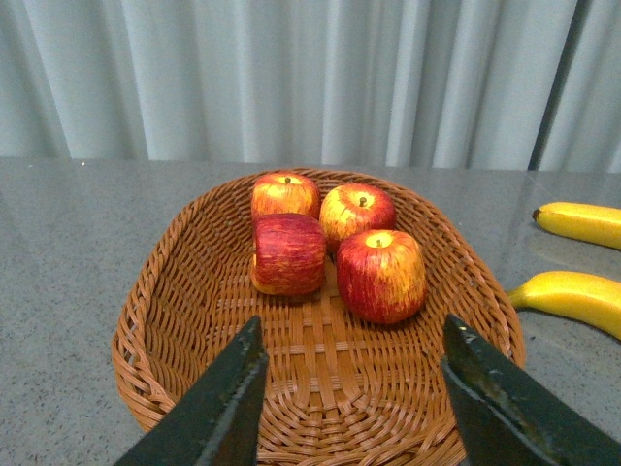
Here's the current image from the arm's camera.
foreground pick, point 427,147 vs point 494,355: point 494,355
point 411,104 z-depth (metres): 0.612
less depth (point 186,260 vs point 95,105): point 186,260
